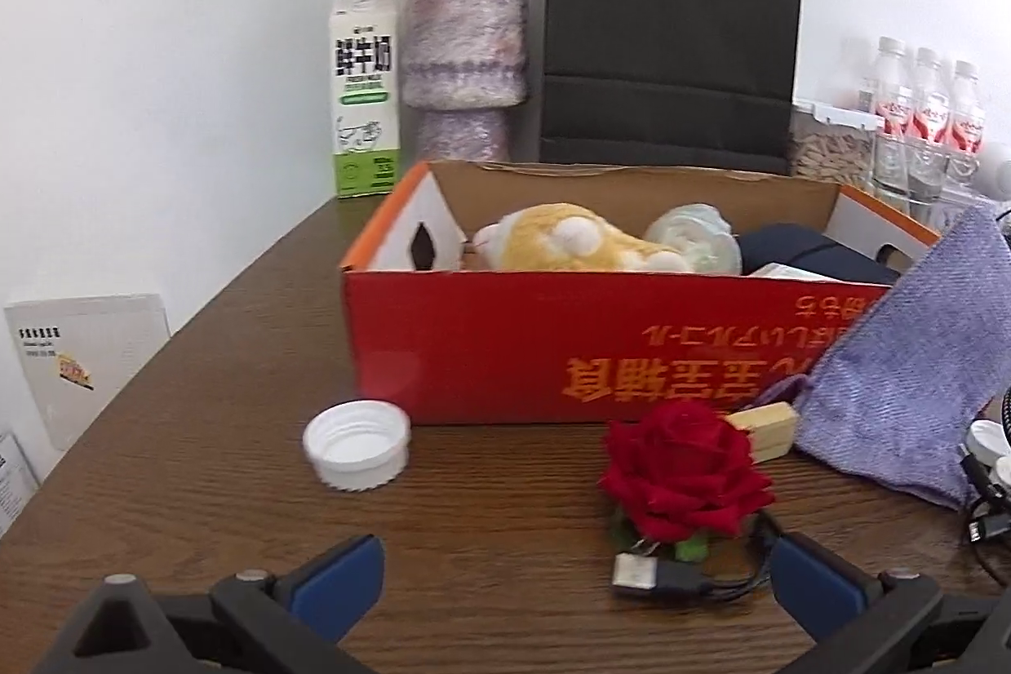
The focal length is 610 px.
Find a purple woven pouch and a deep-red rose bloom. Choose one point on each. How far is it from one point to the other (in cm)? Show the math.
Purple woven pouch: pixel (893, 396), depth ~ 26.3 cm
Deep-red rose bloom: pixel (680, 473), depth ~ 20.0 cm
Gap in the image plane ~ 11.8 cm
Depth gap = 26.3 - 20.0 = 6.3 cm
Distance = sqrt(gap in the image plane**2 + depth gap**2) = sqrt(11.8**2 + 6.3**2) = 13.4 cm
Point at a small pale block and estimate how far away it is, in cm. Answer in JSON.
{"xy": [771, 425], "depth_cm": 24.1}
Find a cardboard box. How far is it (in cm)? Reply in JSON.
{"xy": [450, 344], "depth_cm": 23.9}
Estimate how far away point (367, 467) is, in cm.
21.8
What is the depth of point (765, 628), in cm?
17.8
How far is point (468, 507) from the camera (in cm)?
22.1
